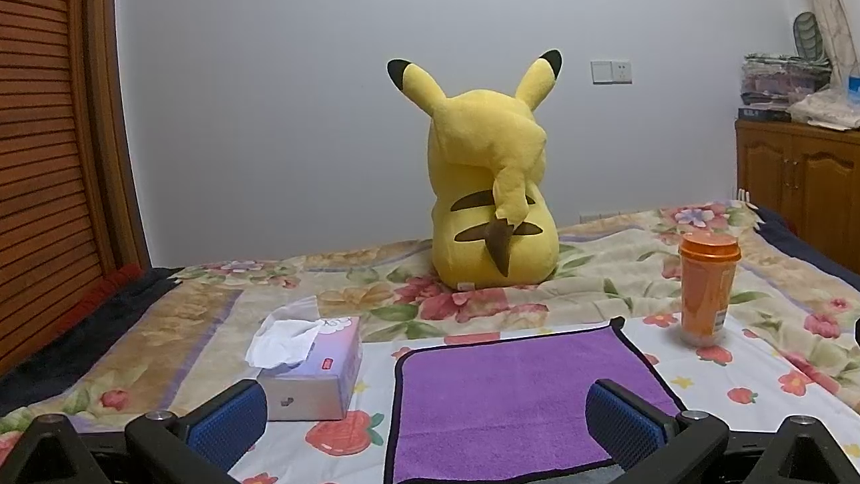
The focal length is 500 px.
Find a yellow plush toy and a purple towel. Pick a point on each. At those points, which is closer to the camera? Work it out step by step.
Yellow plush toy: at (493, 227), depth ≈ 84.0 cm
Purple towel: at (497, 411), depth ≈ 49.6 cm
Depths: 49.6 < 84.0
Answer: purple towel
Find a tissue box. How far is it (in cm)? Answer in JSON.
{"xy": [311, 390], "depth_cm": 50.0}
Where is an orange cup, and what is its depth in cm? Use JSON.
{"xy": [708, 257], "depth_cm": 53.3}
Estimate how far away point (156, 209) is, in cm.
189.2
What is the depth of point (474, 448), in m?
0.441
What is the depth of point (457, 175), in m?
0.897
